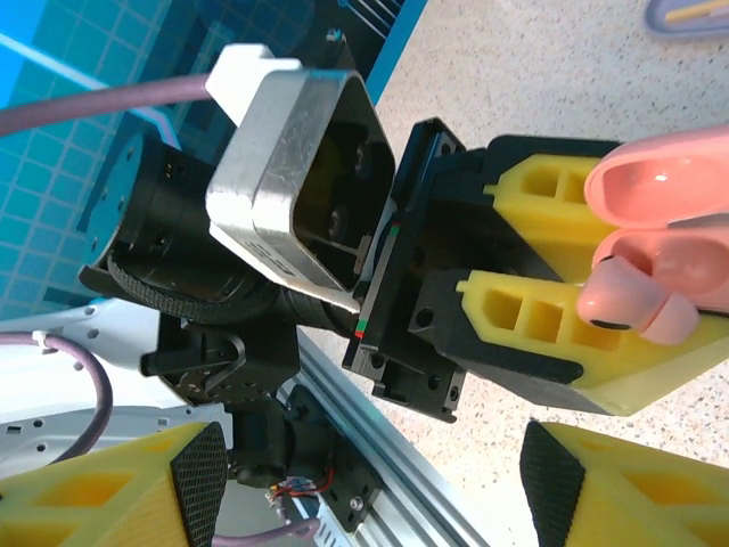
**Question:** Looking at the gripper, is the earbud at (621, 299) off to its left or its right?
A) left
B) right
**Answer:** B

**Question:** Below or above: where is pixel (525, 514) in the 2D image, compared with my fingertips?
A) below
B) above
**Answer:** A

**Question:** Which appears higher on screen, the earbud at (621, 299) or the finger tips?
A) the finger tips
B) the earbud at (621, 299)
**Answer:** B

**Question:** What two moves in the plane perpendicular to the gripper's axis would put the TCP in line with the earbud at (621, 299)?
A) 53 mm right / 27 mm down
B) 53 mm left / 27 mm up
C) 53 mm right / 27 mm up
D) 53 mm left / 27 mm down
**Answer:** C

